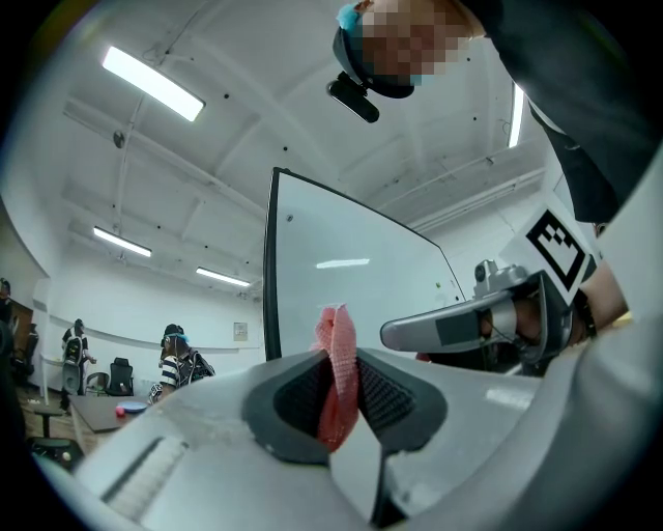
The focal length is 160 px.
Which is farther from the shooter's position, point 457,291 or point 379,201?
point 379,201

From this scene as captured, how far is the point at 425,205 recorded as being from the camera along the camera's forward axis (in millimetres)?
2710

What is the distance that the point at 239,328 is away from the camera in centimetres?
374.1

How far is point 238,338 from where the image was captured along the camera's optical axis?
361.6cm

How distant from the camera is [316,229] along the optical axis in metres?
0.37

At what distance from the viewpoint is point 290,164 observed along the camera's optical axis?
2084 mm

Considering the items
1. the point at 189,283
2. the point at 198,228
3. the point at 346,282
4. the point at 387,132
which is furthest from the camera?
the point at 189,283

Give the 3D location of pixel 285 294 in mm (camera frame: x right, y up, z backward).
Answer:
(-82, -41, -252)

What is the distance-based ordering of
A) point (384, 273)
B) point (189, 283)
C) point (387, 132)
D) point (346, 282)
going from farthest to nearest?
1. point (189, 283)
2. point (387, 132)
3. point (384, 273)
4. point (346, 282)

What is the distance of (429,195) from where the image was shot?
2.62m

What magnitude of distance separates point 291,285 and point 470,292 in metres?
2.81

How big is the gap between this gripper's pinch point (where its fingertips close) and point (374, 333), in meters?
0.23

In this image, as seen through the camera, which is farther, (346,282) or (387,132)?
(387,132)

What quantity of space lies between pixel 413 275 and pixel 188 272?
15.408 feet

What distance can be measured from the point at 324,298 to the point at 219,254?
3736mm

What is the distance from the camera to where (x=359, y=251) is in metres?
0.43

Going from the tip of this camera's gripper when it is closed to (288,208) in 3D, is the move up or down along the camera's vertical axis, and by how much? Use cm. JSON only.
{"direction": "up", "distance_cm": 19.8}

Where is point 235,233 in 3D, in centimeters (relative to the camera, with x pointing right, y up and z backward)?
(-191.4, 68.4, -270.4)

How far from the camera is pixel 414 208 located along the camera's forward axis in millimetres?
2800

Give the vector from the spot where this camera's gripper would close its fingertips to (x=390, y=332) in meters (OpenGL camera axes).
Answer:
(0.040, -0.002, -0.018)

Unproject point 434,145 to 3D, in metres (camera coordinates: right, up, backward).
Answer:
(1.729, 2.144, -2.031)

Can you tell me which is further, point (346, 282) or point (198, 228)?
point (198, 228)

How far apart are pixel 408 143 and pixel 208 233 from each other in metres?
3.92

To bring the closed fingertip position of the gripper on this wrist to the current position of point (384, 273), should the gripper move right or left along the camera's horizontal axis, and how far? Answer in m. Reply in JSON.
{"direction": "right", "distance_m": 0.139}

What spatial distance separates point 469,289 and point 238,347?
17.125 feet

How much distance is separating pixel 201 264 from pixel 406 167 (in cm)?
485.3

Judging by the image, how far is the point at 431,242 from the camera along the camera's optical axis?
999 mm
